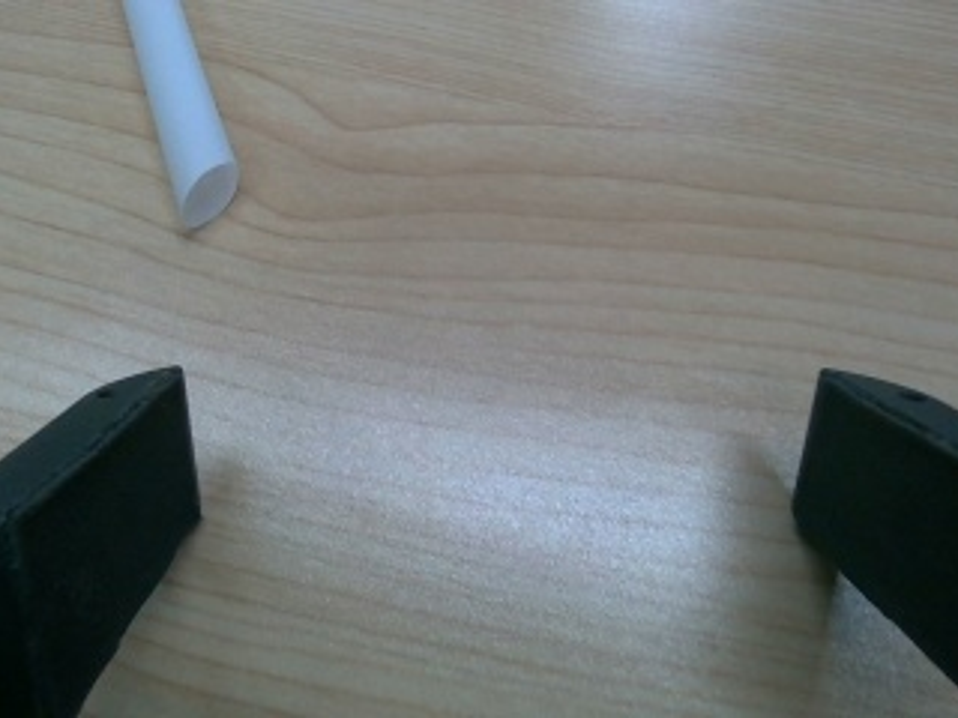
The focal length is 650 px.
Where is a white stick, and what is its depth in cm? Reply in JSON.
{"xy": [202, 163], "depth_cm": 11.6}
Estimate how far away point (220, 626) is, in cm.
9.1
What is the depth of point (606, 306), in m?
0.115
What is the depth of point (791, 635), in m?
0.091
